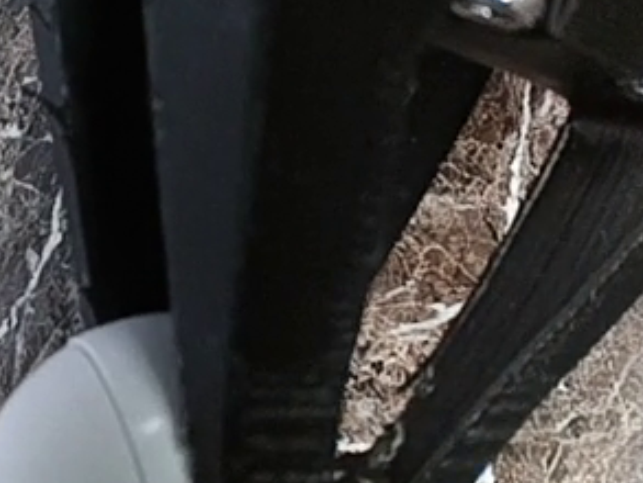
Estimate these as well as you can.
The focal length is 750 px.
### Can you tell how far the point at (521, 183) is from the camera? Give it in centimetres. Just the number.
32.2

### Is the point at (455, 293) less than 19 cm away from where the picture was taken?
No

### Compute the depth of the point at (137, 220) in camera coordinates. Give it in centimetres. Just the number.
7.8

### What is the distance between the camera and the point at (580, 288)? Give it in centimetres. Just the number.
6.5

### Guess how far the point at (571, 380) is from the lens. Give it in centimetres. Just the number.
30.4

### Estimate depth: the point at (14, 211). Give it in centimetres. Just the number.
37.6

